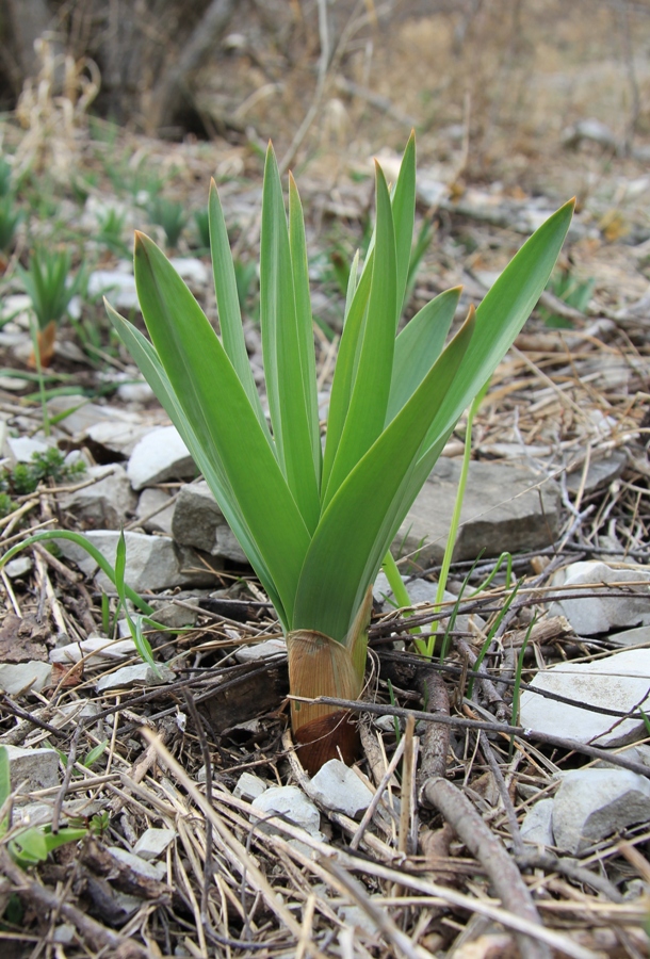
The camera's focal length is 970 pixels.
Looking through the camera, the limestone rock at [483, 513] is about 53.4 centimeters away.
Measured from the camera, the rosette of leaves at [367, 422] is 36.3 centimeters away.
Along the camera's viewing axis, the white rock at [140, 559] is 51.7 centimeters out.
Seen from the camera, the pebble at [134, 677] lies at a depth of 42.7 centimeters.
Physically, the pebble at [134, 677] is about 3.5 centimeters in length.
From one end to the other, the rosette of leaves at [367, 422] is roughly 24.2 centimeters.
